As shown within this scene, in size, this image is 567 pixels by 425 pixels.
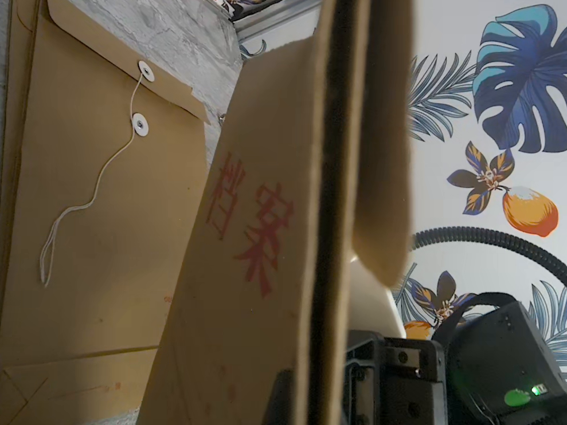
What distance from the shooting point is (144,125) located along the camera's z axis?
0.426 metres

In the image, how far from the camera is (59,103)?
334mm

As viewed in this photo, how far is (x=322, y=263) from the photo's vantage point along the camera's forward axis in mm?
91

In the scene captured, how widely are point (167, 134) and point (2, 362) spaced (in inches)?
10.55

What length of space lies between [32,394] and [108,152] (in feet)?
0.635

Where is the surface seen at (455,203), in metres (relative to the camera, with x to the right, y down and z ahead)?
(0.314, -0.019, 0.685)

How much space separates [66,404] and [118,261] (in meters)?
0.109

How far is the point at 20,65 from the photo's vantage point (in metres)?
0.310

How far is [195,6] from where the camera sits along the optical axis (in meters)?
0.616

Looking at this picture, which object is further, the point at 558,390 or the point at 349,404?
the point at 558,390

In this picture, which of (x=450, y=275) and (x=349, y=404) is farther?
(x=450, y=275)

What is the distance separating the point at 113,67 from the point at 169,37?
0.504ft

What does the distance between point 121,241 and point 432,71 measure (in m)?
0.602

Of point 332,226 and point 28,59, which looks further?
point 28,59

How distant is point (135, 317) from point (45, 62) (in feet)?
0.720

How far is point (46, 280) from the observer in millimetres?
294

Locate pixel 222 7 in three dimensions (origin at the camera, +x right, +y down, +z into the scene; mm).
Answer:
(-122, -392, 759)

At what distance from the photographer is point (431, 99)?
0.692 m

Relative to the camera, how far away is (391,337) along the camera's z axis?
253mm

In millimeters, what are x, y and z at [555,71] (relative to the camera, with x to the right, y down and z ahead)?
(465, -227, 613)

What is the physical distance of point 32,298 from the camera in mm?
283

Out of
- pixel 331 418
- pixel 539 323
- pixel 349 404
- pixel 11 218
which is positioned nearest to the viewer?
pixel 331 418

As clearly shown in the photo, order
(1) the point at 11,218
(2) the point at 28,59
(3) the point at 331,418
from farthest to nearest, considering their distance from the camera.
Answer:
(2) the point at 28,59, (1) the point at 11,218, (3) the point at 331,418
